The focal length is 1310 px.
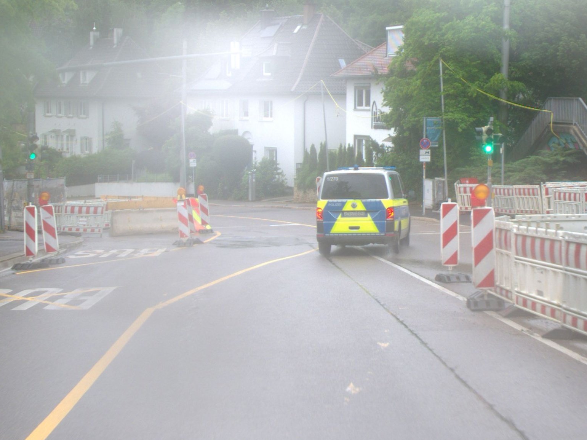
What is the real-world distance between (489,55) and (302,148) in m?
26.0

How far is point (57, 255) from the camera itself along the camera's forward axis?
28.5 metres

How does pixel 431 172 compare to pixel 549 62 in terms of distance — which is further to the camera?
pixel 431 172

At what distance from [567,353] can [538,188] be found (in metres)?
31.4

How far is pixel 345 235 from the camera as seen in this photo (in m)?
28.9

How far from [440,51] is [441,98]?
2.17 meters

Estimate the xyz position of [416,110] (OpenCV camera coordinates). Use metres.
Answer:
(5.07, -4.47, 53.84)

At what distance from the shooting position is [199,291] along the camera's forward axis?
19.6 meters

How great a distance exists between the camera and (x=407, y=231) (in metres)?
28.9

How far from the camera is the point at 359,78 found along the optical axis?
6980 centimetres

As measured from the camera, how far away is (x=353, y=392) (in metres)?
10.2

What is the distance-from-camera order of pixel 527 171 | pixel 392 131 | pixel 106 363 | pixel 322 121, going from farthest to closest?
pixel 322 121 > pixel 392 131 > pixel 527 171 > pixel 106 363

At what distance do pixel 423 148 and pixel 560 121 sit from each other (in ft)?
33.5

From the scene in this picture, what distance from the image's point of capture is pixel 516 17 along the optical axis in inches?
2016

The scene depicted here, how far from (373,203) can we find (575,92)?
26061 millimetres

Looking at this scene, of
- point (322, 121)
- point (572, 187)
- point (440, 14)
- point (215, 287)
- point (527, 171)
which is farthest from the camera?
point (322, 121)

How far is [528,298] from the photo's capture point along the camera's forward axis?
1557 centimetres

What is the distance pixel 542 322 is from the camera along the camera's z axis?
15.1 meters

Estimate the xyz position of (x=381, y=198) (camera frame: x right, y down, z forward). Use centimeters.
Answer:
(194, -47, 2871)

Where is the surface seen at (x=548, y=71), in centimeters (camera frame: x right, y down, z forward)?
(1031, -596, 5270)

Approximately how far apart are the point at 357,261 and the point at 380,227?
2.06 m

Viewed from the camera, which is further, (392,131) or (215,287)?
(392,131)

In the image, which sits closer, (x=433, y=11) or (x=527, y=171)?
(x=527, y=171)
